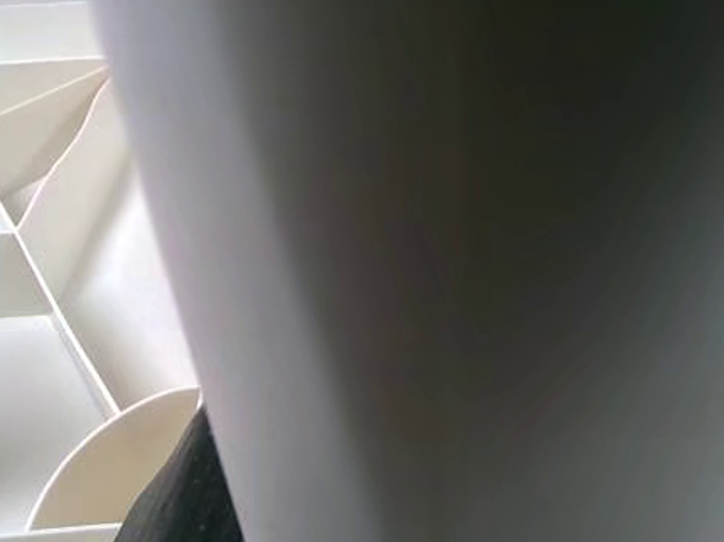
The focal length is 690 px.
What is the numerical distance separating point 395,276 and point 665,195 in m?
0.02

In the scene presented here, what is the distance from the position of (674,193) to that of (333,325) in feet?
0.08

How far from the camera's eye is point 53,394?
0.707 feet

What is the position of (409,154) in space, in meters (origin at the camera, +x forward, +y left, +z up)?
(0.045, -0.003, 0.008)

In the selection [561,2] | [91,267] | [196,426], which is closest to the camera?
[561,2]

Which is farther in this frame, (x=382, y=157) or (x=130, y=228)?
(x=130, y=228)

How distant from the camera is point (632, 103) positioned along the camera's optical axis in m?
0.04

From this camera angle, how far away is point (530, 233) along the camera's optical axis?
4.6cm

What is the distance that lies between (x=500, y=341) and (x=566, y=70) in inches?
0.74

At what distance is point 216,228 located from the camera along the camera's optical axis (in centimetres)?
5.4

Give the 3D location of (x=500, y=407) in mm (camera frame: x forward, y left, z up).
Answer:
(52, -11, -10)

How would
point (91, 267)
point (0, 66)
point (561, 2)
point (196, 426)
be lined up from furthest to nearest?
1. point (0, 66)
2. point (91, 267)
3. point (196, 426)
4. point (561, 2)

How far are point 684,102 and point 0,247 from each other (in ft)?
0.88

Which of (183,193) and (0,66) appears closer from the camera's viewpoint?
(183,193)

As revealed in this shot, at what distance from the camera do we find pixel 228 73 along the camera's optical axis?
4.8 centimetres

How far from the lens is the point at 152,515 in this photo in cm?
6.2

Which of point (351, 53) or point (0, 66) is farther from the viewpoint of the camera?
point (0, 66)

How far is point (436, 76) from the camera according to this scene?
0.142 ft

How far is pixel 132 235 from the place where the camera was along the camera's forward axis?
11.20 inches

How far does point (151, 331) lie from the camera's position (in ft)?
0.78

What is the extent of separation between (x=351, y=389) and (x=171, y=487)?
0.02 m

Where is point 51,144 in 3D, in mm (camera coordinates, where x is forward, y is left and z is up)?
(333, 148, 60)
